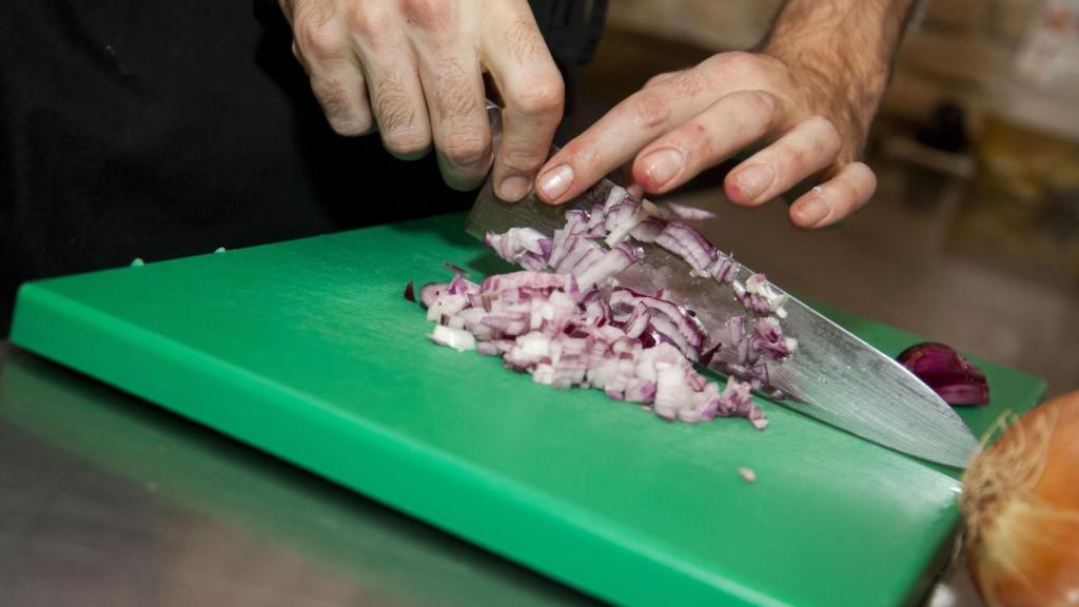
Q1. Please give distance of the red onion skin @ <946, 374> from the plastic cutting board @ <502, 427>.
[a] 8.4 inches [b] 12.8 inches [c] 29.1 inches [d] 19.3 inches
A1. [a] 8.4 inches

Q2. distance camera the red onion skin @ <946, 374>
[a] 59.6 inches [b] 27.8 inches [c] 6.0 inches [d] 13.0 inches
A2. [b] 27.8 inches

